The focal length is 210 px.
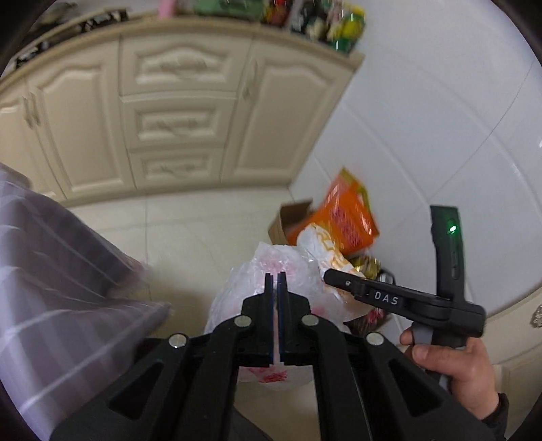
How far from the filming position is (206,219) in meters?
0.928

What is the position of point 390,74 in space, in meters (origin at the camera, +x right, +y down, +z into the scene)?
(0.395, -0.511, 0.472)

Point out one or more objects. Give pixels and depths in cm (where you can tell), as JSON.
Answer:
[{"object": "white tiled wall", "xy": [440, 119]}, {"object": "orange bag", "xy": [343, 219], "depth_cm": 73.9}]

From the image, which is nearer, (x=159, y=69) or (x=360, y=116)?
(x=159, y=69)

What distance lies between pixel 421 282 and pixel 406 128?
48.5cm

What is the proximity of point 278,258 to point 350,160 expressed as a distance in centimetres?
72.4

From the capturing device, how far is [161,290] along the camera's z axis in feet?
2.279

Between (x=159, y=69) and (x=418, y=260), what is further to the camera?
(x=418, y=260)

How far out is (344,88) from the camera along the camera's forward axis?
66.9 cm

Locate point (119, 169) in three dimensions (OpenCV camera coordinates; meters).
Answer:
(-0.630, -0.235, 0.664)

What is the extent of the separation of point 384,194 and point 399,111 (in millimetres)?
289

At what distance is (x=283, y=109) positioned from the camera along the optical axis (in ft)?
2.332

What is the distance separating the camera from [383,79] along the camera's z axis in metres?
0.505

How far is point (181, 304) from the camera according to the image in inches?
27.35

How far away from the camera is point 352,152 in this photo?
72.8cm

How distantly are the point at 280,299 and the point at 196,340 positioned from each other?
0.147ft

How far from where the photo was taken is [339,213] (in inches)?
29.35

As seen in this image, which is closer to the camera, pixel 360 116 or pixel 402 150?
pixel 402 150
